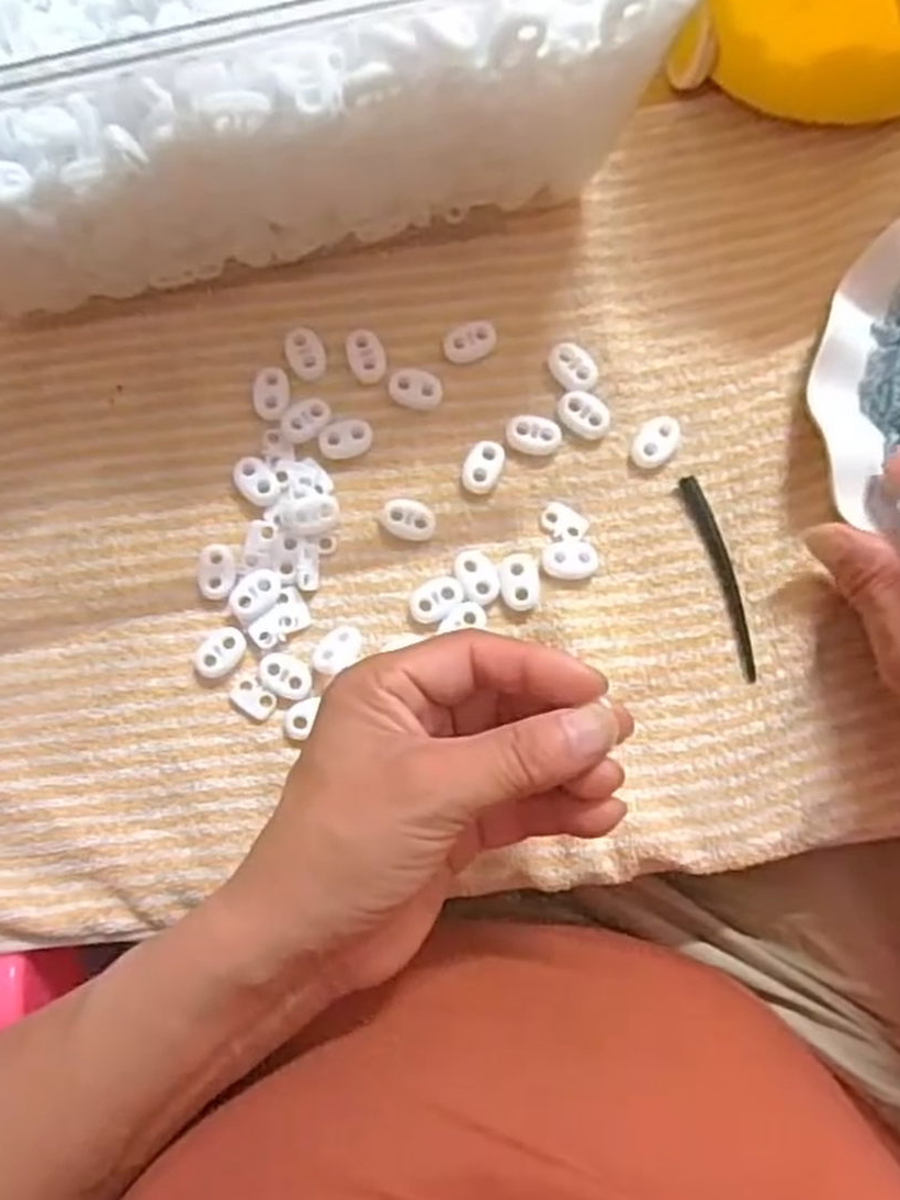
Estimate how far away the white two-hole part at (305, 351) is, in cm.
36.1
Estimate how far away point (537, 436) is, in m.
0.353
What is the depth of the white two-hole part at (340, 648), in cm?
34.6
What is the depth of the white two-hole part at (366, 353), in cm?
36.0
